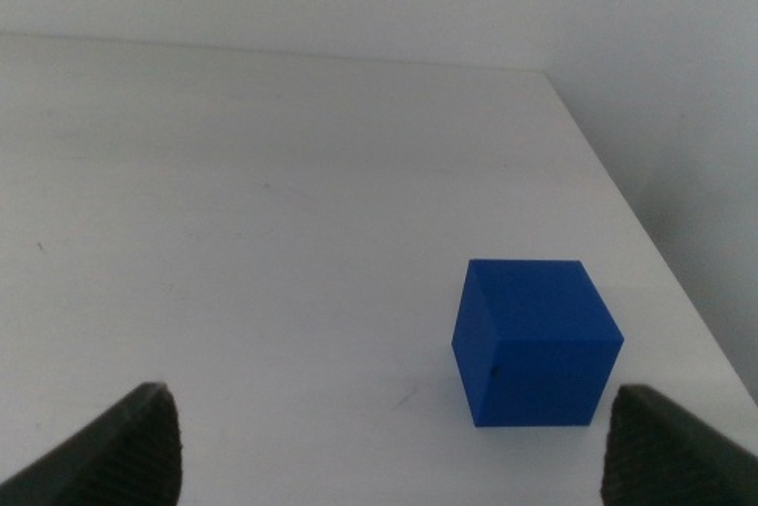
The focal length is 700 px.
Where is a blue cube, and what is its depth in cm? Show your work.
Position in the image: (537, 337)
Edge pixels: (536, 260), (536, 424)
Span in pixels = 424 − 260 = 164 px
Real span ≈ 6.9 cm
Depth = focal length × real span ÷ span in pixels = 700 × 6.9 ÷ 164 = 29.5 cm
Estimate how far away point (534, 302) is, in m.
0.286
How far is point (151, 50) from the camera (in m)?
0.597
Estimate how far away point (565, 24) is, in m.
0.615
